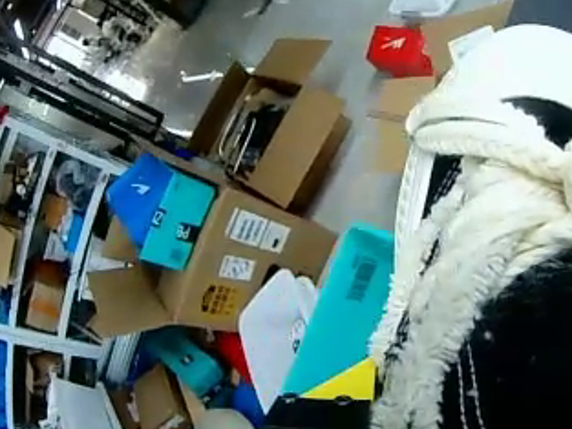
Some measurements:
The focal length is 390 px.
The depth of point [117, 209] is 1.29 m.
Between point [307, 207] and point [161, 397], the one that lies farther from the camera is point [307, 207].
Point [147, 360] sits 1.72 m from the camera.
The z-distance from the camera to point [201, 274] is 1.25 m.
Point [399, 75] appears at a camera distance of 1.43 m.
By my estimate, point [207, 376] is 1.36 m from the camera.
The 3D distance between point [117, 209] and point [207, 376] comes to 0.69 m.
